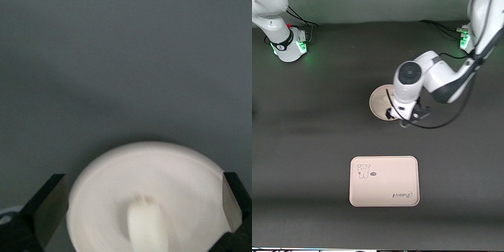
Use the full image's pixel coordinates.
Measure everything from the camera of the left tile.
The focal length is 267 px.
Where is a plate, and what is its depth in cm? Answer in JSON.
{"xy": [174, 173], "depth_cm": 31.0}
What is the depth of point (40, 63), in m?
0.293
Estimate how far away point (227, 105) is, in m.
0.295
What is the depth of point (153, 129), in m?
0.305
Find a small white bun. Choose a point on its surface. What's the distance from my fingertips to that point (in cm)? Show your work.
Where the fingertips would meet: at (146, 190), depth ≈ 16.4 cm
Small white bun: at (147, 228), depth ≈ 32.4 cm
Forward = object depth − fingertip depth = 32.4 − 16.4 = 16.0 cm
Right of the fingertips ≈ -0.9 cm
Down from the fingertips ≈ 10.7 cm
Distance = √(forward² + right² + down²) = √(16.0² + (-0.9)² + 10.7²) = 19.3 cm
